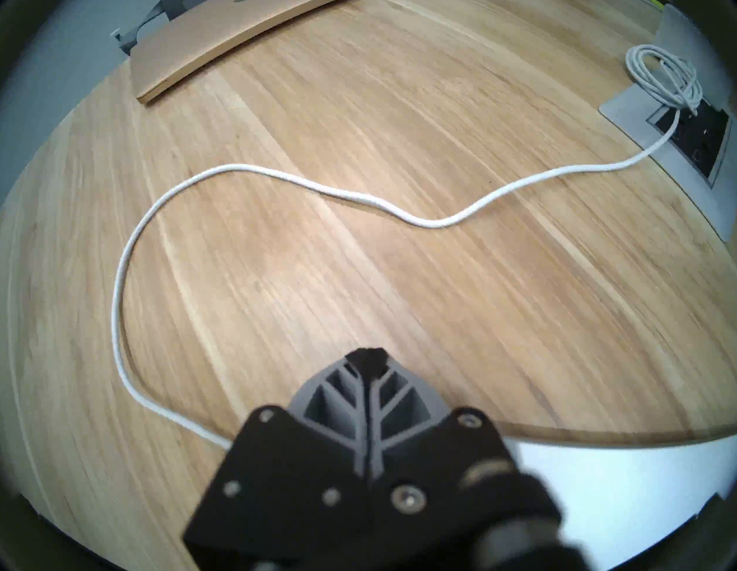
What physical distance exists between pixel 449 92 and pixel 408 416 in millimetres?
187

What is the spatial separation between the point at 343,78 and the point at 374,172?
9.1 cm

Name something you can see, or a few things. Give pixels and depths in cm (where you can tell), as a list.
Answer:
- charging cable (279, 176)
- grey outlet panel (627, 117): 14.7 cm

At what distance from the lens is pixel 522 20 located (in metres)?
0.194

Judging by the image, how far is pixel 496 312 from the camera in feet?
0.396

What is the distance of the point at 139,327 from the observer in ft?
0.461

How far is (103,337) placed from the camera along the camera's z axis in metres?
0.142

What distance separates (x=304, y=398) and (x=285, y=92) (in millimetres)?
205

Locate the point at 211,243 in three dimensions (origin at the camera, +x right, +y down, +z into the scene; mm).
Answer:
(-87, -23, 151)

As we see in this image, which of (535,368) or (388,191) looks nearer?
(535,368)

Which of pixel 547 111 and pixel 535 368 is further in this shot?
pixel 547 111

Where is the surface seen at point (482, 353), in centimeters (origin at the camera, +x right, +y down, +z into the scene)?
(4.8, 2.9, 11.6)

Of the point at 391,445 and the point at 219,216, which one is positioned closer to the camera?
the point at 391,445

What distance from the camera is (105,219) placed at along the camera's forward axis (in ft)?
0.567

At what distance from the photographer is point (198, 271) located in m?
0.147

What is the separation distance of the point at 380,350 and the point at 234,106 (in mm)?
204

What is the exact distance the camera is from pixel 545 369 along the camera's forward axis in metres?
0.111

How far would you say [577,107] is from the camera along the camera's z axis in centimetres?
15.4
